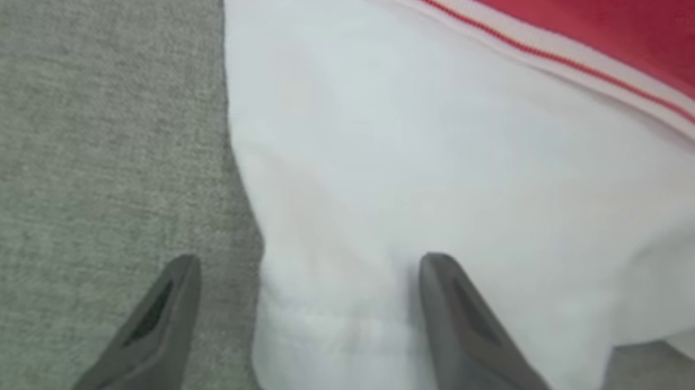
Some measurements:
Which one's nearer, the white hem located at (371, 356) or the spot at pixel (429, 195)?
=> The white hem located at (371, 356) is nearer.
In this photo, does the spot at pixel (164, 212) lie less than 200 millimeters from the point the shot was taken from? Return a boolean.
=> true
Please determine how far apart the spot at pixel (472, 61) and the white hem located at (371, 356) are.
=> Somewhere around 81 millimeters.
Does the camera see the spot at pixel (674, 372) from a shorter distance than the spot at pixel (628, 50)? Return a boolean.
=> true
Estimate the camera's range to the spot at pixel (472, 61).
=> Its depth is about 140 millimeters.
